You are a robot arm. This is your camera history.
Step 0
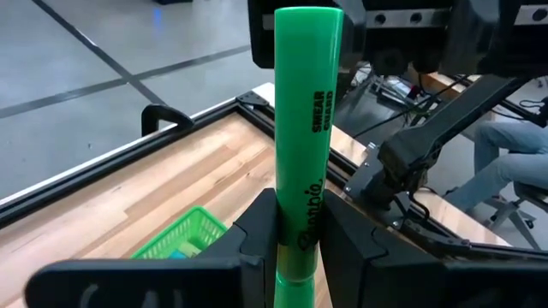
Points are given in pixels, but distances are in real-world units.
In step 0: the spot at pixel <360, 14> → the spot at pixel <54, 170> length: 165.8 centimeters
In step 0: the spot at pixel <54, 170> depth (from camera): 133.6 centimeters
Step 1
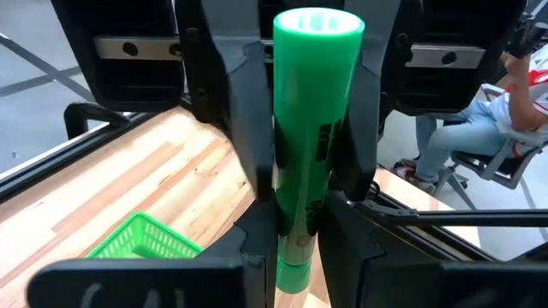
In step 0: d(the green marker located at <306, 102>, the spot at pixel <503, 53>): 15.0 centimeters
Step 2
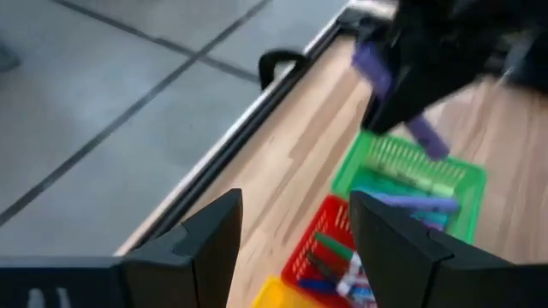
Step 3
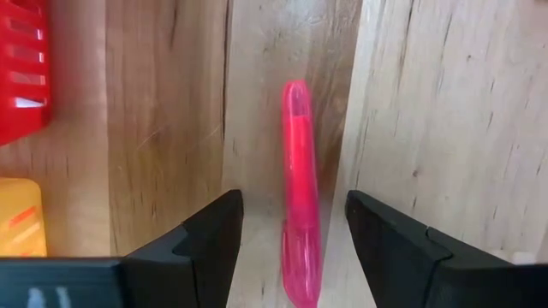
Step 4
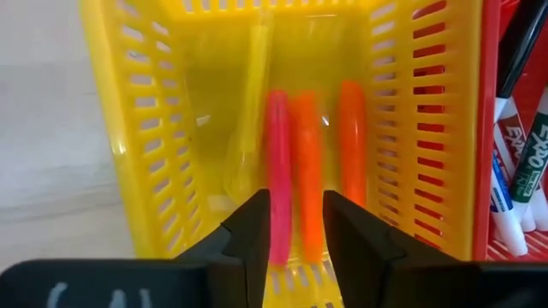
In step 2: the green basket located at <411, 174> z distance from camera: 36.7 centimeters
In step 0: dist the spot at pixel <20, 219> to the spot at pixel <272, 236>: 44.8 centimeters
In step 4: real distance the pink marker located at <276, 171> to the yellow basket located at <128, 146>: 6.6 centimeters
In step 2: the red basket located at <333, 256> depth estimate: 30.9 centimeters
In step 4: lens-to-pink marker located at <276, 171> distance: 12.7 centimeters
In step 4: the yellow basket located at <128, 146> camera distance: 7.6 centimeters
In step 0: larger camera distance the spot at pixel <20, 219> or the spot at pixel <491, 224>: The spot at pixel <491, 224>
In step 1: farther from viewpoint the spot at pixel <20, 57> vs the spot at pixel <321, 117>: The spot at pixel <20, 57>
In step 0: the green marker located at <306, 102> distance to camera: 7.6 centimeters
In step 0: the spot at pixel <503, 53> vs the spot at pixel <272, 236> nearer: The spot at pixel <272, 236>
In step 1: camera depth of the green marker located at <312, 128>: 6.4 centimeters
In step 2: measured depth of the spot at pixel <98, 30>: 244.7 centimeters
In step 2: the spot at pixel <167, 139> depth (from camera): 162.1 centimeters
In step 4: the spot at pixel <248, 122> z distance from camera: 12.4 centimeters
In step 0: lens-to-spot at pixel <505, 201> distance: 192.0 centimeters
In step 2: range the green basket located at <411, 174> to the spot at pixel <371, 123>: 18.1 centimeters
